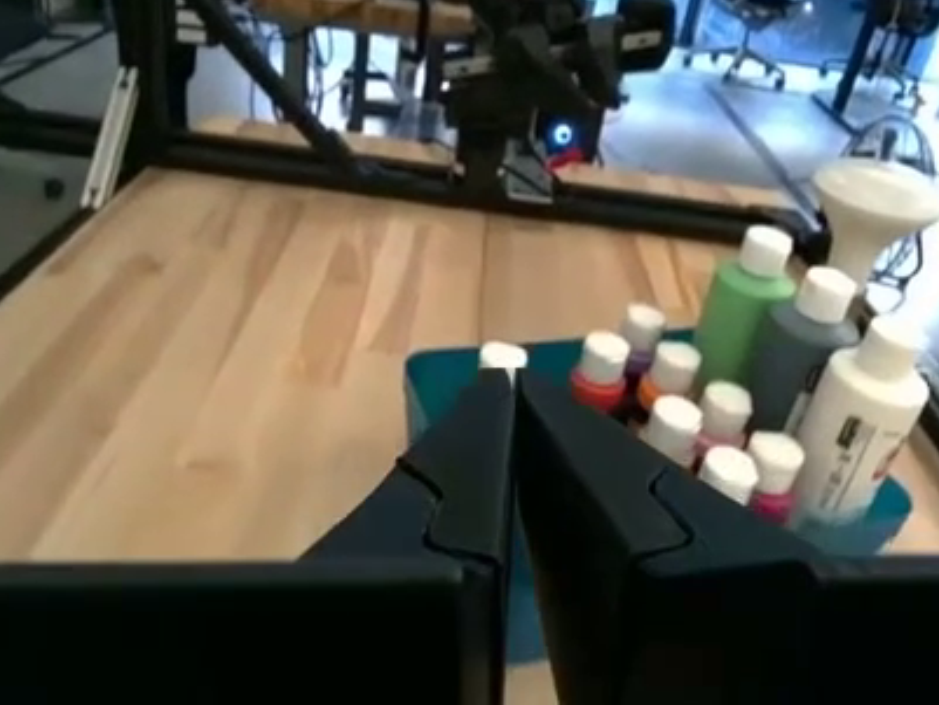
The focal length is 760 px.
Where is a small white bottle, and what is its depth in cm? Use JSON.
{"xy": [736, 462], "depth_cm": 37.4}
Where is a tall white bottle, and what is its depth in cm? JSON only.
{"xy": [872, 389], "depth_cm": 38.1}
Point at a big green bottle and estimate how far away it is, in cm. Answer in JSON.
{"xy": [752, 284], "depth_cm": 46.1}
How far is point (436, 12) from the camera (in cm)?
167.2
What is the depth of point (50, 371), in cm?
52.1
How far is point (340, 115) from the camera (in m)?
2.762
